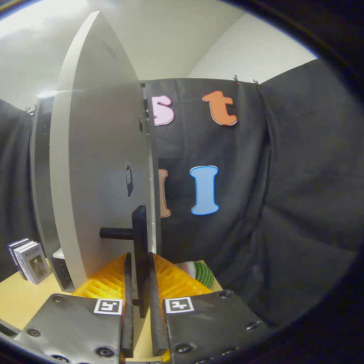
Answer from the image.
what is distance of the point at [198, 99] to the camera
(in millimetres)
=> approx. 751 millimetres
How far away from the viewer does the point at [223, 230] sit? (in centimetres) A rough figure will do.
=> approx. 82 centimetres
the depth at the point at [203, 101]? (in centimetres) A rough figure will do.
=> approx. 75 centimetres
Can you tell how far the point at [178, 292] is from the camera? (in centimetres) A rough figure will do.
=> approx. 8 centimetres
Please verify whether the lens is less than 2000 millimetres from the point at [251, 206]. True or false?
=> true
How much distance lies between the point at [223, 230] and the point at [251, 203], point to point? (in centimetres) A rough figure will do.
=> approx. 21 centimetres
